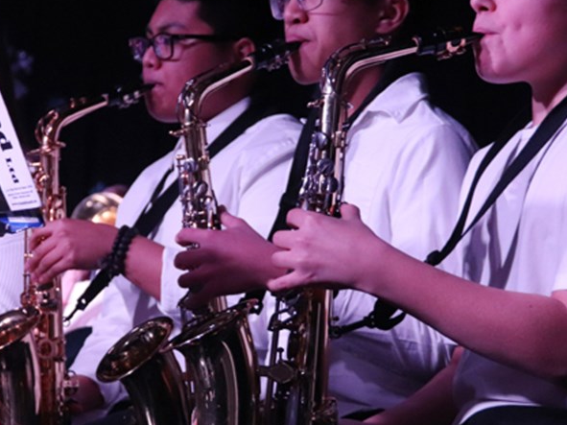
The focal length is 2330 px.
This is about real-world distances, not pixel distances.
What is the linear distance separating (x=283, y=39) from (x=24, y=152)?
1.93m

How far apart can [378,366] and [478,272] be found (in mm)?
585

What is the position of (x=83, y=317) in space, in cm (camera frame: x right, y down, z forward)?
(-75, 39, 872)

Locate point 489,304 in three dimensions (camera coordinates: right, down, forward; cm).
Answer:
(34, 15, 390)

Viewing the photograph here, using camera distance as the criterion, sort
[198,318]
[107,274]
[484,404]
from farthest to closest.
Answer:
[107,274]
[198,318]
[484,404]

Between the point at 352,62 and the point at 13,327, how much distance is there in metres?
1.33

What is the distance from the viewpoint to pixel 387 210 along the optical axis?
5.53 metres

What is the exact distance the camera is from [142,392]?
17.7 ft

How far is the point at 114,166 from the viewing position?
30.7 ft

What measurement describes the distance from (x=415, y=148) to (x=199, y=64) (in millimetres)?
1621

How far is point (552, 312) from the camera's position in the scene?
152 inches

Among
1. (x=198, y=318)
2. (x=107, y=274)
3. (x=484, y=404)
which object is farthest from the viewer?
(x=107, y=274)

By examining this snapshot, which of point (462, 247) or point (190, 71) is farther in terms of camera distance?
point (190, 71)

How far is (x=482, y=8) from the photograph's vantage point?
187 inches

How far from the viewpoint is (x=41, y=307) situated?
21.9 ft

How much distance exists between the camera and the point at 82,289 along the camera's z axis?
8.64 m

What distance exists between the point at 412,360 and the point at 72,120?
7.55 ft

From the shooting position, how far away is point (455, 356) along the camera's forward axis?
5.03m

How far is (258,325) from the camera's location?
579 cm

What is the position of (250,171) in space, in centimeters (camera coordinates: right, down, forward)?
(-9, -11, 637)

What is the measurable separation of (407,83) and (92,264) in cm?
103

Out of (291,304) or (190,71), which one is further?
(190,71)

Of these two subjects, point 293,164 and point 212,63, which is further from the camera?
point 212,63
